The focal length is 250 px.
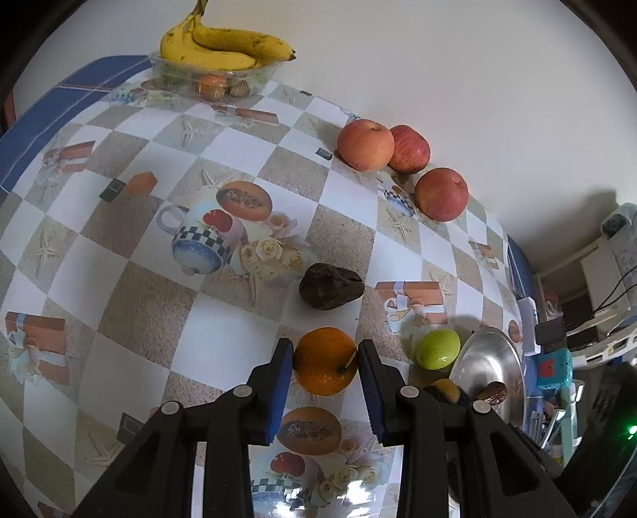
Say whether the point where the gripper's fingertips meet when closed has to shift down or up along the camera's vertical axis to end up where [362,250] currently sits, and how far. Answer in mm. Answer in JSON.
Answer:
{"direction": "up", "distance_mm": 63}

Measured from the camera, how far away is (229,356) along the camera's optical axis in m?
0.157

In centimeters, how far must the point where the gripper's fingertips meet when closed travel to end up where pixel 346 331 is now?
7.6

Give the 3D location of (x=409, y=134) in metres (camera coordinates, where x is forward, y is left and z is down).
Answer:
(0.287, -0.124, -0.207)

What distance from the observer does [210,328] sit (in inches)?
6.24

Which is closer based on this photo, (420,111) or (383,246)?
(383,246)

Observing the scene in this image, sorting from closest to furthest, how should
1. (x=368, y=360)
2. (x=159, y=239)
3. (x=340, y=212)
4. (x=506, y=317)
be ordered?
(x=368, y=360), (x=159, y=239), (x=340, y=212), (x=506, y=317)

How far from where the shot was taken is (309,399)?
16.9 centimetres

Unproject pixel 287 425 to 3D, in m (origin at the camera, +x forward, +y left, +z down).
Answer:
(0.154, 0.025, 0.106)

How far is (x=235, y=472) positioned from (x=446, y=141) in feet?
1.611

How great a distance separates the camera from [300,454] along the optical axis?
0.486 feet

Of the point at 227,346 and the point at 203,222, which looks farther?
the point at 203,222

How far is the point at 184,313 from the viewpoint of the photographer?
154 mm

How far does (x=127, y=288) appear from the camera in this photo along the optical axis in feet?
0.454

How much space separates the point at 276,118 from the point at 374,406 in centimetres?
33.4

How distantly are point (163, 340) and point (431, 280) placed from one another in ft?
0.879

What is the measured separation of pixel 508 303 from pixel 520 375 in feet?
0.422

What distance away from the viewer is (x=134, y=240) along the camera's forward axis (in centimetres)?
15.1

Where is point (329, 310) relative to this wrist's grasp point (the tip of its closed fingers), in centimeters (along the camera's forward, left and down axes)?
(7.3, -0.6, -0.9)

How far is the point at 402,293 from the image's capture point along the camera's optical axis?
0.790 feet

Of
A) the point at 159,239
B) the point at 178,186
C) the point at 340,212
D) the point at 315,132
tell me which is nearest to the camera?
the point at 159,239

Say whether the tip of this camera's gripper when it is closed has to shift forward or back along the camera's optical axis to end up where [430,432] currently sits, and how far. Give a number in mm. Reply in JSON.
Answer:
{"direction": "back", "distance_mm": 78}

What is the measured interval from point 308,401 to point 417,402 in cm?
12.1

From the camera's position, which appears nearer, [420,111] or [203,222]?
[203,222]

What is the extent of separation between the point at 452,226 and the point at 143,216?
0.408m

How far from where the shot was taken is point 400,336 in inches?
8.84

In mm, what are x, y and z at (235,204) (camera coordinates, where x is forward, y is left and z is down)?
(199, 77, -67)
